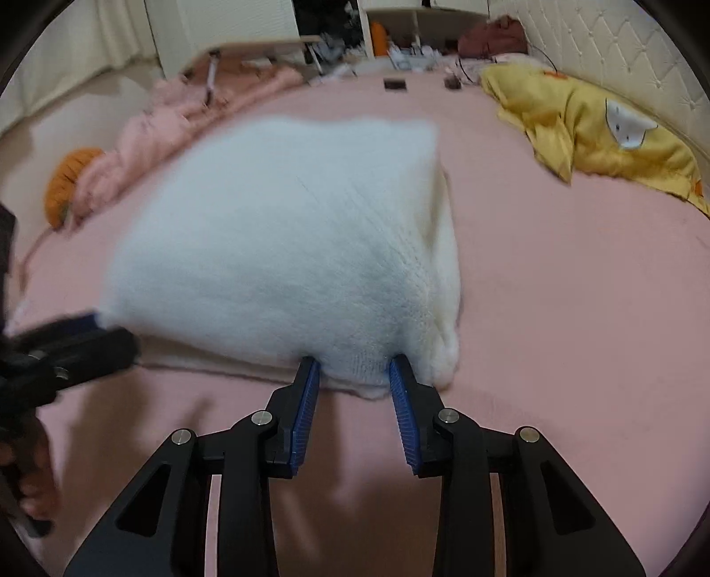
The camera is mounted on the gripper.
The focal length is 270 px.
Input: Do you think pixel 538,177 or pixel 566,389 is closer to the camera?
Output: It looks like pixel 566,389 is nearer.
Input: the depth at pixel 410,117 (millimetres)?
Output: Approximately 383 millimeters.
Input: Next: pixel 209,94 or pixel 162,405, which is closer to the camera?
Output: Going with pixel 162,405.
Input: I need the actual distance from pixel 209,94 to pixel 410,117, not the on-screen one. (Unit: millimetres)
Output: They're about 783 millimeters apart.
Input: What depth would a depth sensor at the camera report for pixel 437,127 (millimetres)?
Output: Looks like 338 millimeters.
